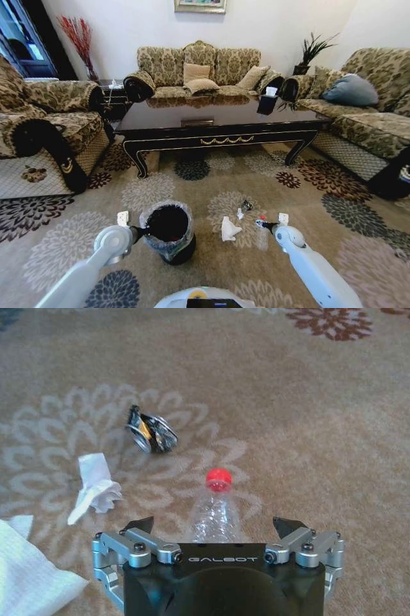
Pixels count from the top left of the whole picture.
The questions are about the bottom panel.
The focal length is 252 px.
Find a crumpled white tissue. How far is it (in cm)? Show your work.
Pixel: (95, 488)
Opposite edges: (82, 488), (121, 495)
Size in pixels = √((121 − 82)² + (495 − 488)²) = 40 px
Actual size ≈ 4.9 cm
Depth = focal length × actual size / size in pixels = 252 × 4.9 / 40 = 30.9 cm
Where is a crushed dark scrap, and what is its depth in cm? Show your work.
Pixel: (152, 432)
Opposite edges: (127, 422), (175, 445)
Size in pixels = √((175 − 127)² + (445 − 422)²) = 53 px
Actual size ≈ 7.2 cm
Depth = focal length × actual size / size in pixels = 252 × 7.2 / 53 = 34.2 cm
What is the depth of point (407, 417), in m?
0.434
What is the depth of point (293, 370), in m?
0.499
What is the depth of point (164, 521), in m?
0.318
